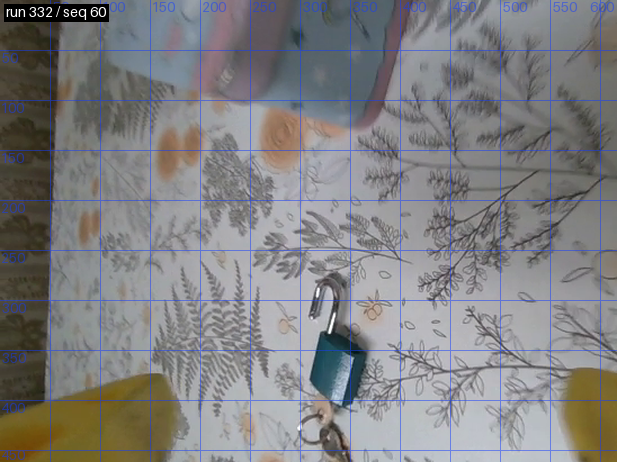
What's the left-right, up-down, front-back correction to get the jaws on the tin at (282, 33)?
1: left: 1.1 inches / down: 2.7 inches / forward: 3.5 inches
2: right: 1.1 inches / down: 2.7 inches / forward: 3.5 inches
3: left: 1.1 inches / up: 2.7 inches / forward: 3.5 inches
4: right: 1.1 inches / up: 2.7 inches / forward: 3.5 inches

3

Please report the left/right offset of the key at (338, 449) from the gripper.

Left: 0.5 inches

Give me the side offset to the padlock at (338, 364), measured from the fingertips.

Left: 0.5 inches

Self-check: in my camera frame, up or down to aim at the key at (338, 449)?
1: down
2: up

1

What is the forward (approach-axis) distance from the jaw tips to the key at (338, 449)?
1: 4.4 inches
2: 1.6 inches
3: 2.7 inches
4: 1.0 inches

3

